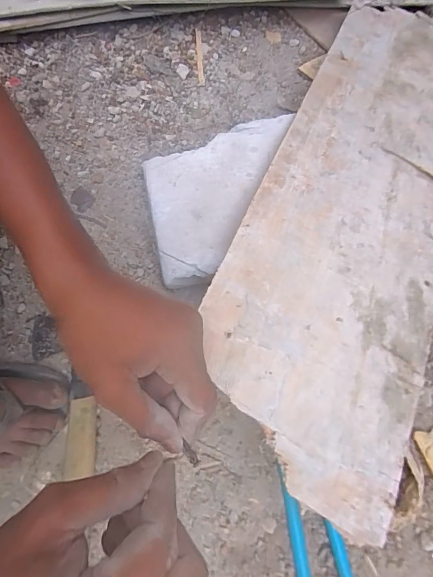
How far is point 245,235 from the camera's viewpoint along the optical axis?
406mm

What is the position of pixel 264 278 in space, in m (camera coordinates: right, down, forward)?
(0.049, -0.020, 0.405)

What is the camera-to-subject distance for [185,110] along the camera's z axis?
1.831 feet

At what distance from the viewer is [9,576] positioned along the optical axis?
0.612 ft

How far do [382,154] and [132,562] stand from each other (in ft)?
1.71

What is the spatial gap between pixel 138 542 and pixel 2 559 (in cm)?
6.6

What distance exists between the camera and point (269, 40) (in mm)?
604

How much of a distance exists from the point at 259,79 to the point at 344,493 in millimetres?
590

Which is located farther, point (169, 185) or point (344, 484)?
point (169, 185)

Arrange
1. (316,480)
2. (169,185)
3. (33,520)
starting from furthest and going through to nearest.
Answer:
(169,185) > (316,480) > (33,520)

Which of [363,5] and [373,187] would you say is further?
[363,5]

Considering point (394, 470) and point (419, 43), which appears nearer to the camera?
point (394, 470)

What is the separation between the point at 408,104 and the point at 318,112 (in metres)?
0.17

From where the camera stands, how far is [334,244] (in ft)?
1.46

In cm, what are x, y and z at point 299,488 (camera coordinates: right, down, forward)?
(7.1, 17.1, 38.5)

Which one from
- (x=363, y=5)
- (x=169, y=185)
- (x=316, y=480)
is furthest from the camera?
(x=363, y=5)

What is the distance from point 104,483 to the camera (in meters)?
0.22

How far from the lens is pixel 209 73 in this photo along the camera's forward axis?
576 mm

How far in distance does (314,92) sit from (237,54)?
8.07 inches

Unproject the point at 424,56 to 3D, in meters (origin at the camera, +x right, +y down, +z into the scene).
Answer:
(0.357, -0.411, 0.588)

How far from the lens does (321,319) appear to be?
1.377ft

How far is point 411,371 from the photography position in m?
0.44

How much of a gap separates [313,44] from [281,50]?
0.192 ft
